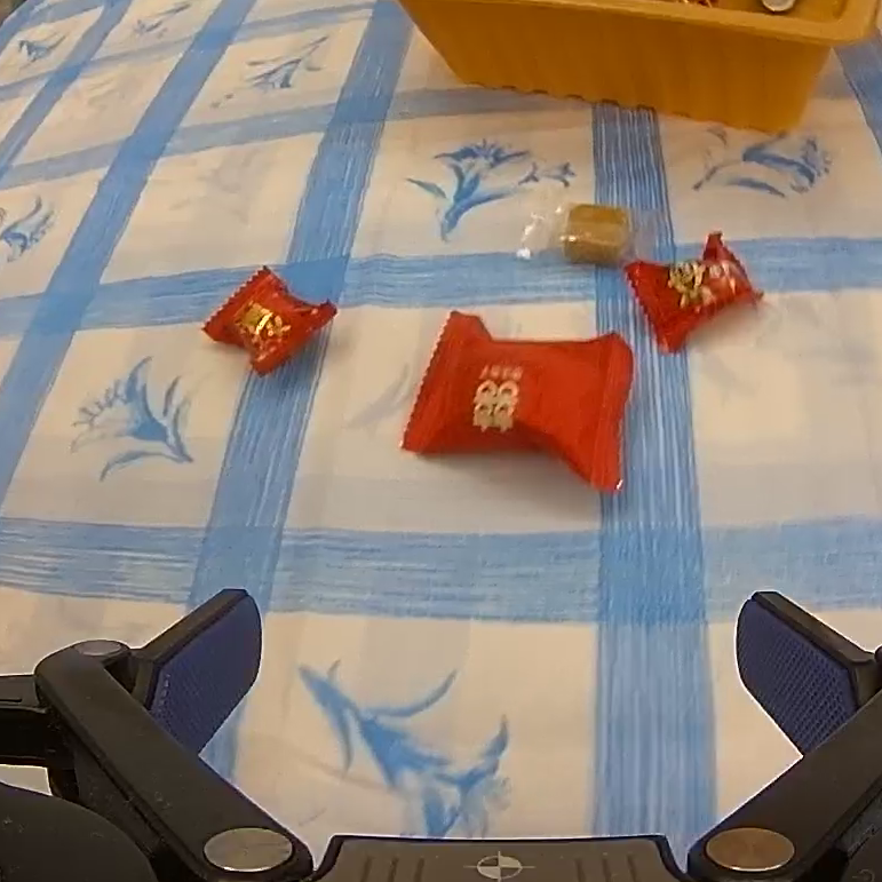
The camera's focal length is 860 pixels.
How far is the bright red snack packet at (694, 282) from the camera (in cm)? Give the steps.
Actual size ≈ 3.5 cm
Opposite edges: (644, 312), (736, 257)
Size in pixels = sqrt((736 - 644)^2 + (312 - 257)^2) = 107 px
Distance = focal length * actual size / size in pixels = 860 * 3.5 / 107 = 28.1 cm
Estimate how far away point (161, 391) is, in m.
0.293
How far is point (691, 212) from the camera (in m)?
0.305
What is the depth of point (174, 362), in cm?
30.2
